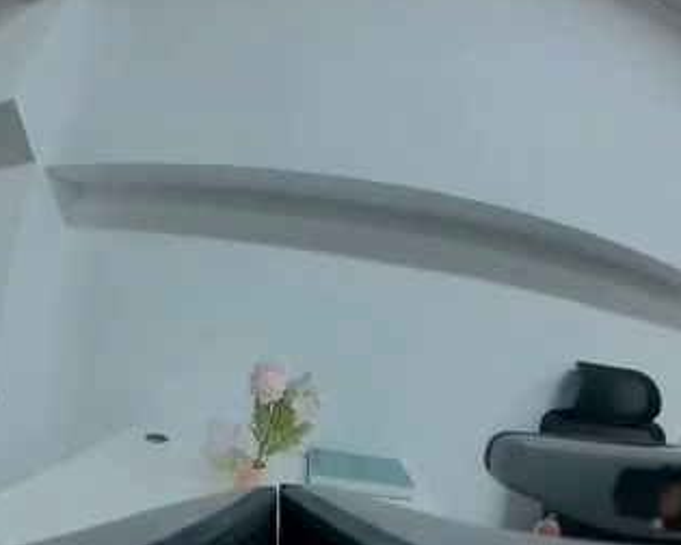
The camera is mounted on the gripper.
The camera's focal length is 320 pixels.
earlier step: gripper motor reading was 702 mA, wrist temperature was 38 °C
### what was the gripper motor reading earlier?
the gripper motor reading was 702 mA.

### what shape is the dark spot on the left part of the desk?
oval

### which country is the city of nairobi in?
kenya

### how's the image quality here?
a bit soft and low-res

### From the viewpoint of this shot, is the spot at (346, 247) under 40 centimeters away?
No

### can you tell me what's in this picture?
a white desk against a pale wall with a small pot of flowers and a greenish book on it, a black chair to the right, and dark gripper parts at the bottom.

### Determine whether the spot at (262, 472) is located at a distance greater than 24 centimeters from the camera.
Yes

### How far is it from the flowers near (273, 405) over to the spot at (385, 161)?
61.8 centimeters

